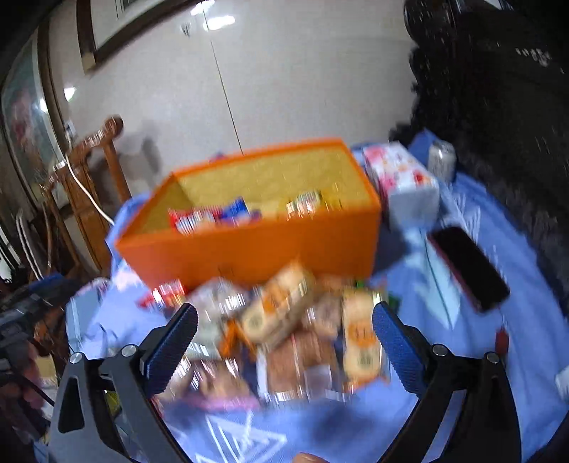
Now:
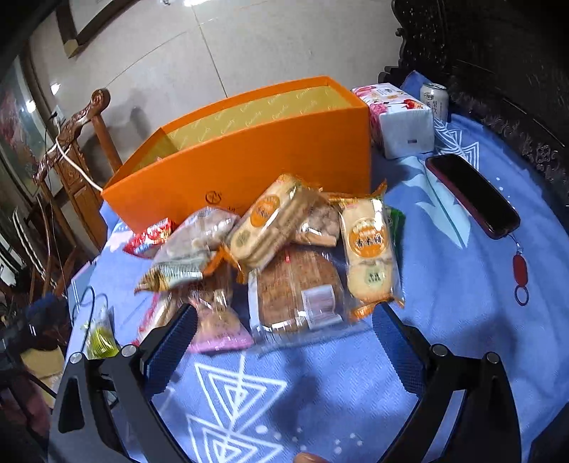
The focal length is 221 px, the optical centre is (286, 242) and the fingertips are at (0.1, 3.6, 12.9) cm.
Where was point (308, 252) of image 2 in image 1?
[311, 334]
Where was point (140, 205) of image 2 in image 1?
[152, 263]
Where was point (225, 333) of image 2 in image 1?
[236, 396]
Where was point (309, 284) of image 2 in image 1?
[311, 363]
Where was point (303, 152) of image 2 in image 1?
[313, 243]
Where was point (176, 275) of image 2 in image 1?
[194, 348]
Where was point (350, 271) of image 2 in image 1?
[346, 355]
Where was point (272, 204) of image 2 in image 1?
[283, 295]
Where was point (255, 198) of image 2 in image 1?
[266, 274]
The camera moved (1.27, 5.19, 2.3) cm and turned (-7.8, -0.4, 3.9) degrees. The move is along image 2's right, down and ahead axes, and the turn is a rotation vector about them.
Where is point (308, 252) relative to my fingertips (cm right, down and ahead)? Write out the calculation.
Match in image 1: (311, 334)
Lens distortion: too large to triangulate
Depth by eye ≈ 18.9 cm
Right of the camera = (x - centre x) × depth / focal length = (308 - 286) × 18.9 / 221 = 1.9 cm
Down from the camera = (y - centre y) × depth / focal length = (252 - 242) × 18.9 / 221 = 0.9 cm
From the fingertips = (right, down, depth) - fingertips = (1.9, 0.9, 18.9) - (0.1, 3.6, 12.9) = (1.8, -2.7, 6.0) cm
If I closed now, would that point be between the fingertips? no
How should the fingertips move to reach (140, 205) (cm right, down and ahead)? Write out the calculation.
Match in image 1: (152, 263)
Lens distortion: too large to triangulate
Depth by eye ≈ 23.1 cm
Right of the camera ≈ -18.4 cm
Down from the camera ≈ -4.7 cm
From the fingertips = (right, down, depth) - fingertips = (-18.4, -4.7, 23.1) - (0.1, 3.6, 12.9) = (-18.5, -8.3, 10.2) cm
If I closed now, would that point be between the fingertips? no
